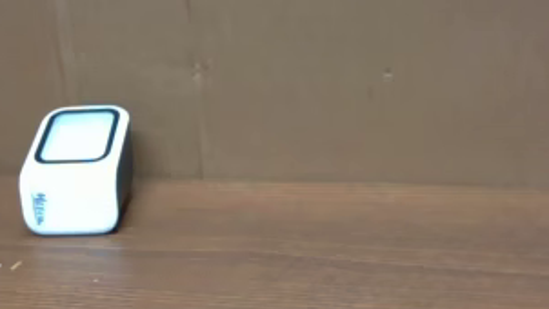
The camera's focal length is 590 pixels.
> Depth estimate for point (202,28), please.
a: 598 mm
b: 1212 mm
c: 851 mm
a
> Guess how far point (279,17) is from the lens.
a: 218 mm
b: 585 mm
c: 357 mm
b
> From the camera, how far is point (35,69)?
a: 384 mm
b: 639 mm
b
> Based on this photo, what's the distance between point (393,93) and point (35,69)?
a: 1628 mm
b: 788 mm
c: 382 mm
c
